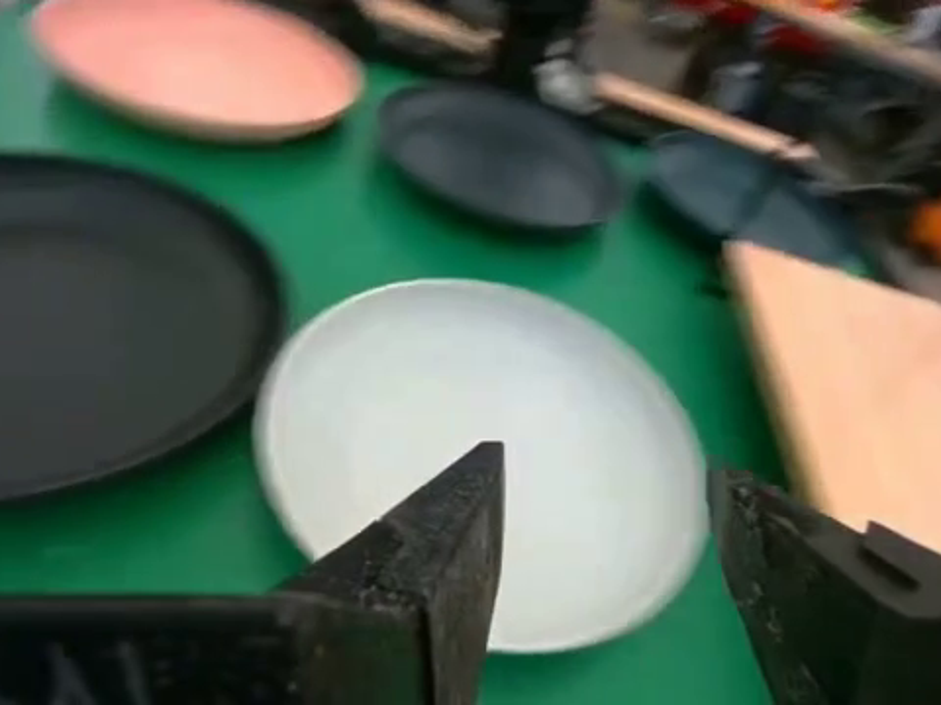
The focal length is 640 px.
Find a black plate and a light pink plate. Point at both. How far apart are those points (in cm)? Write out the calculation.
Black plate: pixel (500, 155), depth ≈ 49.0 cm
Light pink plate: pixel (216, 69), depth ≈ 44.5 cm
Gap in the image plane ≈ 20.4 cm
Depth gap = 49.0 - 44.5 = 4.5 cm
Total distance = sqrt(gap in the image plane^2 + depth gap^2) = sqrt(20.4^2 + 4.5^2) = 20.9 cm
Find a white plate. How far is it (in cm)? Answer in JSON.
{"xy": [444, 363], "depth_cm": 32.1}
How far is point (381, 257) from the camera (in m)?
0.366
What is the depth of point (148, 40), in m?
0.435
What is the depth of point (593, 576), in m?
0.264
